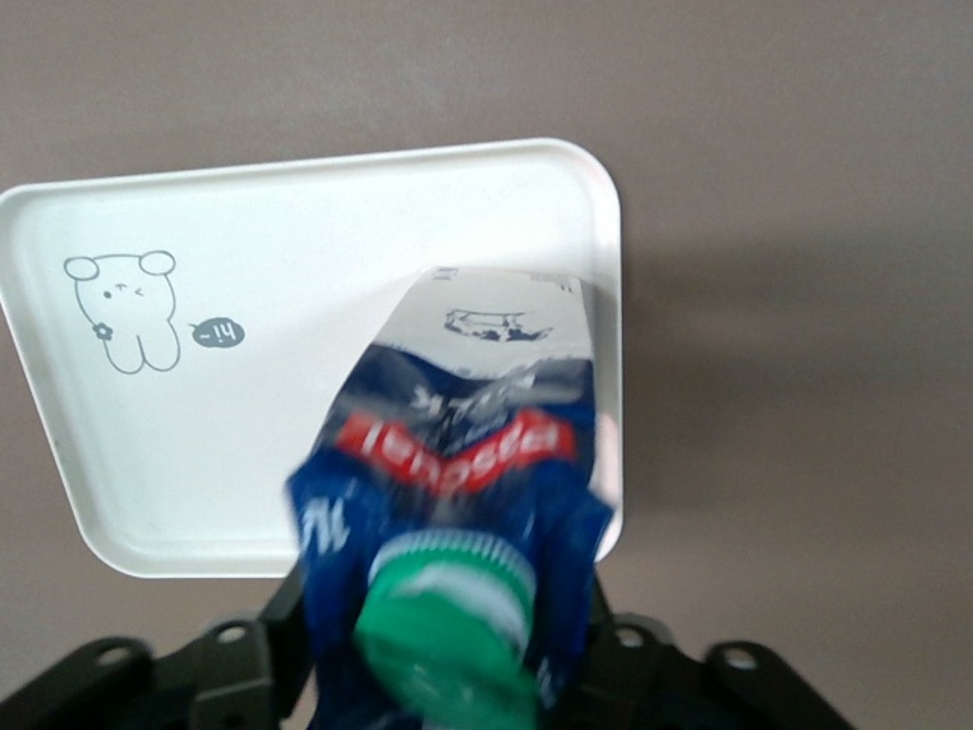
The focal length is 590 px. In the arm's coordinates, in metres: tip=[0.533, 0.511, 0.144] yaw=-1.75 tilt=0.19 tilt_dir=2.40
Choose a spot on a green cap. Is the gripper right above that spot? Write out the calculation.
Green cap: at (444, 624)
Spot straight below the gripper: (494, 407)
Offset right in the picture ~ 0.010 m (measured parallel to the ground, though from here the point appears left of the landing spot)
Offset up in the picture ~ 0.040 m (measured parallel to the ground, though from here the point appears below the landing spot)
Picture right, in the arm's axes = (cos(yaw), sin(yaw)) = (cos(-1.75), sin(-1.75)) = (-0.178, -0.984)
Picture up, in the arm's axes = (-sin(yaw), cos(yaw)) = (0.984, -0.178)
Move = offset right * picture right + offset up * picture up = 0.010 * (-0.178, -0.984) + 0.040 * (0.984, -0.178) = (0.038, -0.017) m
New position = tip + move = (0.533, 0.511) + (0.038, -0.017) = (0.571, 0.494) m
Length of the move = sqrt(0.038**2 + (-0.017)**2) = 0.042 m
Lined up (within 0.02 m)? 0.042 >= 0.02, so no
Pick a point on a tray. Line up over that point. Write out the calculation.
Tray: at (193, 312)
Spot straight below the gripper: (494, 407)
Offset right in the picture ~ -0.152 m
Offset up in the picture ~ 0.050 m
Picture right, in the arm's axes = (cos(yaw), sin(yaw)) = (cos(-1.75), sin(-1.75)) = (-0.178, -0.984)
Picture up, in the arm's axes = (-sin(yaw), cos(yaw)) = (0.984, -0.178)
Move = offset right * picture right + offset up * picture up = -0.152 * (-0.178, -0.984) + 0.050 * (0.984, -0.178) = (0.076, 0.141) m
New position = tip + move = (0.533, 0.511) + (0.076, 0.141) = (0.609, 0.652) m
Length of the move = sqrt(0.076**2 + 0.141**2) = 0.160 m
Lined up before the move (within 0.02 m)? 0.160 >= 0.02, so no
